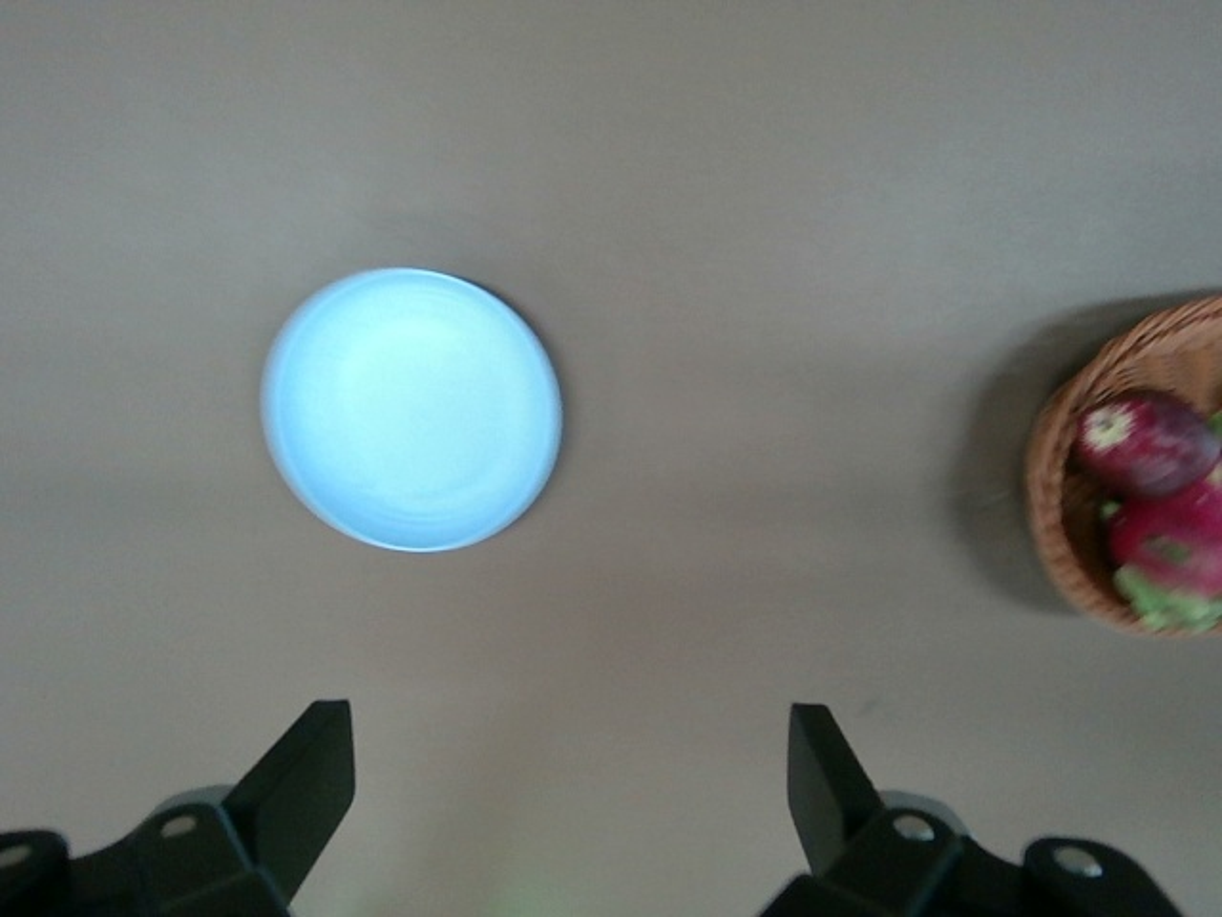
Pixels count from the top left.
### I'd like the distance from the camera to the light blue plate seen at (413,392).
About 0.526m.

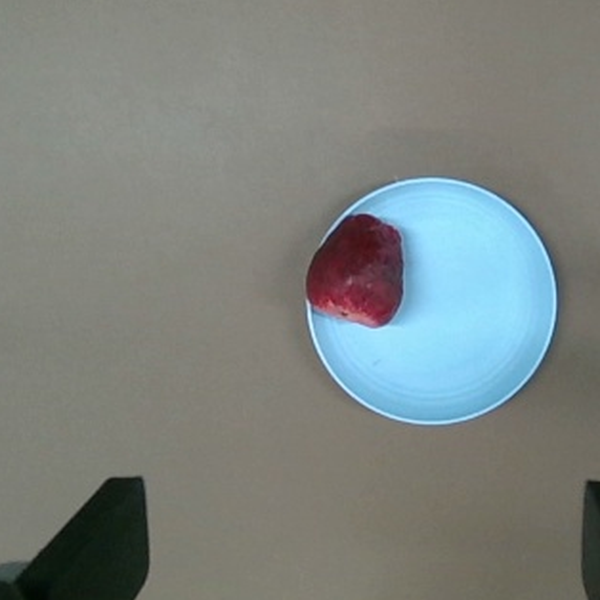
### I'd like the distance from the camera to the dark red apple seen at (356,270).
About 0.540m.

